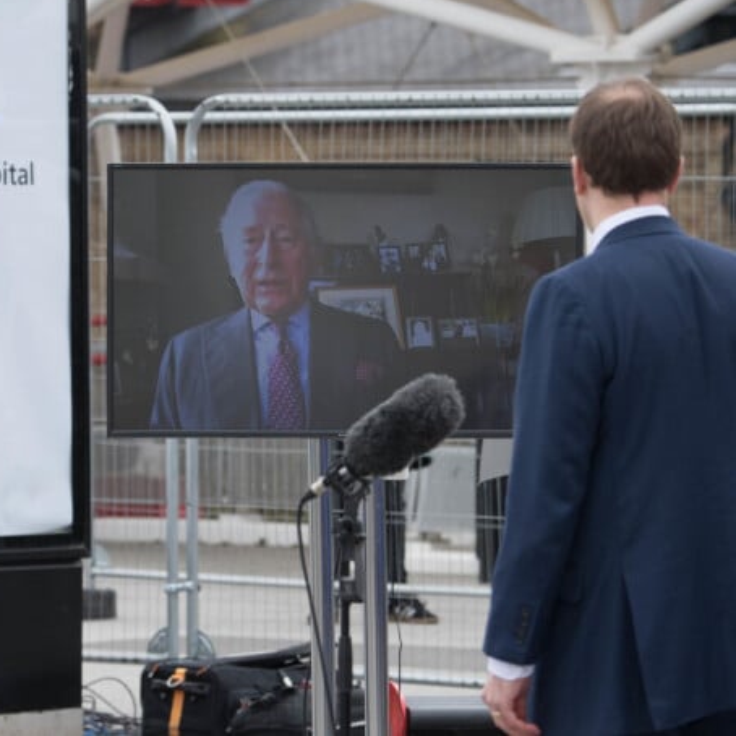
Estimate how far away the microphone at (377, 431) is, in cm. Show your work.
Edges: (304, 499), (457, 384)
Actual size across the line of sight ~ 43.5 cm
Size in pixels = sqrt((457 - 304)**2 + (499 - 384)**2) = 191 px
Focal length ~ 3350 px
Depth = focal length * actual size / size in pixels = 3350 * 43.5 / 191 = 763.0 cm
